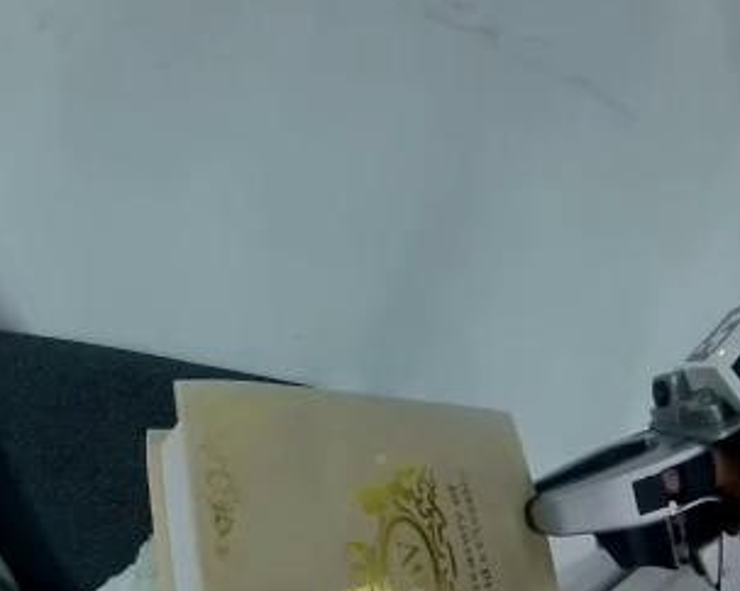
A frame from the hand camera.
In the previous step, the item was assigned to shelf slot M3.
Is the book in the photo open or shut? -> Shut
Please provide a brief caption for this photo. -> Gripper beside a beige book with gold decoration
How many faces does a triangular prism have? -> Five faces
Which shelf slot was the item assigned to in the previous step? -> Slot M3
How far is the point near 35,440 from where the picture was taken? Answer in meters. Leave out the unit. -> 0.227
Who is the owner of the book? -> The photo cannot show who owns it.
